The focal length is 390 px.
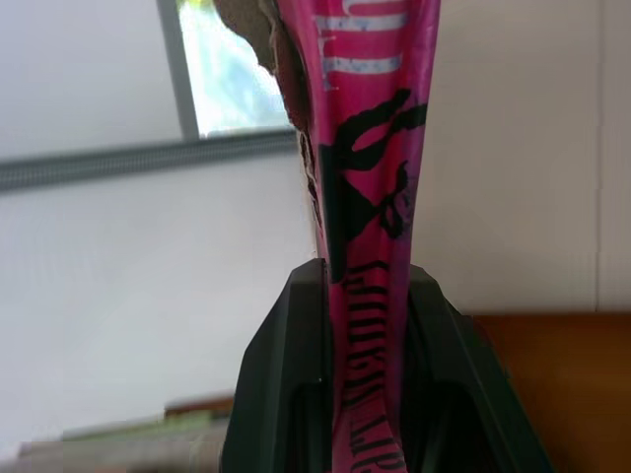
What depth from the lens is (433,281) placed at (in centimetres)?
7.7

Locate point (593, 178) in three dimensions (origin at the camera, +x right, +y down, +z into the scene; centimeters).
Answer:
(17.9, -3.8, 24.8)

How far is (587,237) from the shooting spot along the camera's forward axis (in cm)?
25.9

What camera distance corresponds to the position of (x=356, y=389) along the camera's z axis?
7.2cm

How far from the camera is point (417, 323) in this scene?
0.07 m

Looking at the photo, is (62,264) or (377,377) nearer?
(377,377)

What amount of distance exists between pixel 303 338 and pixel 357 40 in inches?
1.86

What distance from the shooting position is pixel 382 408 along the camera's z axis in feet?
0.24

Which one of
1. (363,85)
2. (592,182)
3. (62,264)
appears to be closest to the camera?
(363,85)

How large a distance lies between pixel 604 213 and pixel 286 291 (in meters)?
0.26

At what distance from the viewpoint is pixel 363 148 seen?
58mm

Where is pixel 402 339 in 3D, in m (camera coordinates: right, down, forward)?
(0.015, 0.018, 0.068)

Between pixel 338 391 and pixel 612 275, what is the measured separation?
0.26m

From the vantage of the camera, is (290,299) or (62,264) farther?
(62,264)

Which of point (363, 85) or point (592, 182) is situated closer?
point (363, 85)

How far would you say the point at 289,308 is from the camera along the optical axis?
7.2 cm

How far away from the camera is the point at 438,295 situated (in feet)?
0.24

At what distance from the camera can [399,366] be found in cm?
6.8

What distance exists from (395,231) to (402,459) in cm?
4.8

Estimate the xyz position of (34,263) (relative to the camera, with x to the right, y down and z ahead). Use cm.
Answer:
(-39.9, 3.6, 54.3)

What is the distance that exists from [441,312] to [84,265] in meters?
0.60

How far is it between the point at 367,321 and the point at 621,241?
0.26 meters

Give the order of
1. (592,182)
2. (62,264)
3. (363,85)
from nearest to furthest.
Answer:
(363,85)
(592,182)
(62,264)
